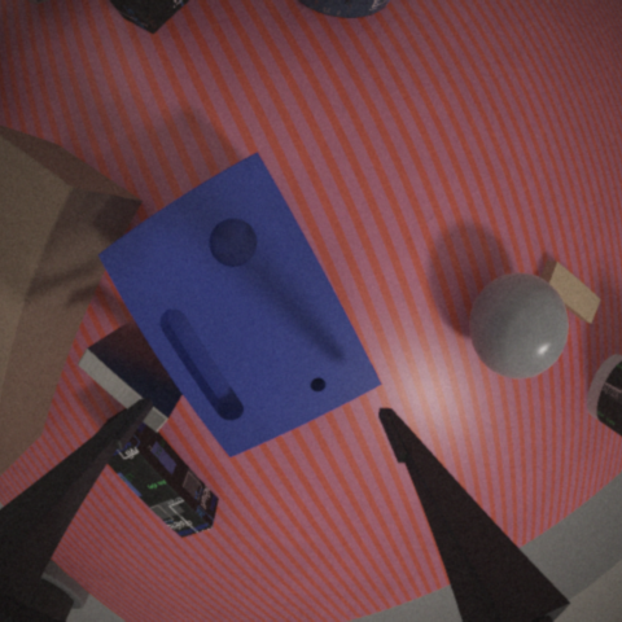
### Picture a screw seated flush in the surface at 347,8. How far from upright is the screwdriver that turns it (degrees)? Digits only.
90

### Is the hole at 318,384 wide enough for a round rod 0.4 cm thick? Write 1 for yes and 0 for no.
1

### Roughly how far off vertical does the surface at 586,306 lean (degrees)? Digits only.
90

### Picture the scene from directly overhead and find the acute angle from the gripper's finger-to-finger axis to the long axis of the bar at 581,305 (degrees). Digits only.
22

